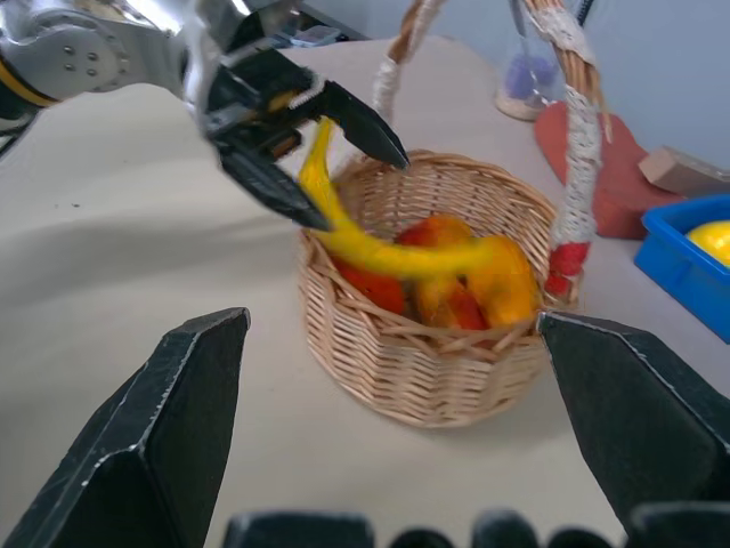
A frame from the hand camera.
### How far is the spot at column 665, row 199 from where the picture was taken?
505 millimeters

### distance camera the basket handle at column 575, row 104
197 millimeters

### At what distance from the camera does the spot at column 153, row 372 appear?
67 millimeters

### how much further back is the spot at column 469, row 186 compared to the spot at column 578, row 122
185 millimeters

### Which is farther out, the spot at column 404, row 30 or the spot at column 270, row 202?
The spot at column 404, row 30

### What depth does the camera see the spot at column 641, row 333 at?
75 millimeters

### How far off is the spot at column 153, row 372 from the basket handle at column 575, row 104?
202 millimeters

